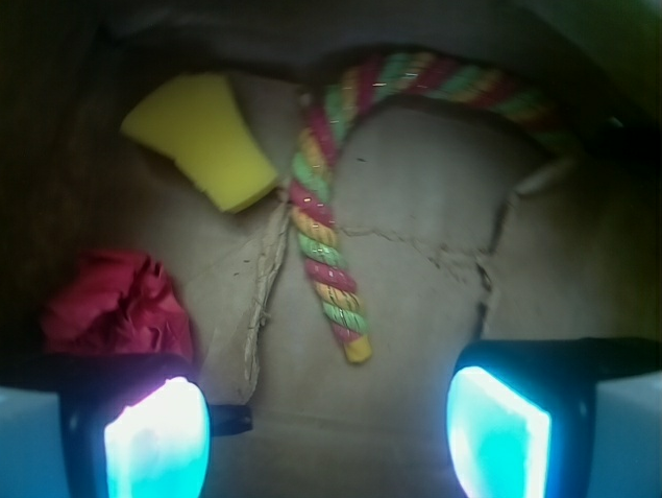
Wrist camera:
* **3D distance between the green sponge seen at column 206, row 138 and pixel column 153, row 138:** 2.1 centimetres
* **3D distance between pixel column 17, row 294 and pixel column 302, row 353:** 12.6 centimetres
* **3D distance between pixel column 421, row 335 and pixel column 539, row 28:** 13.7 centimetres
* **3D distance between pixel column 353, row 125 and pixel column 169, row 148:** 9.0 centimetres
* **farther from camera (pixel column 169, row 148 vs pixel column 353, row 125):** pixel column 353, row 125
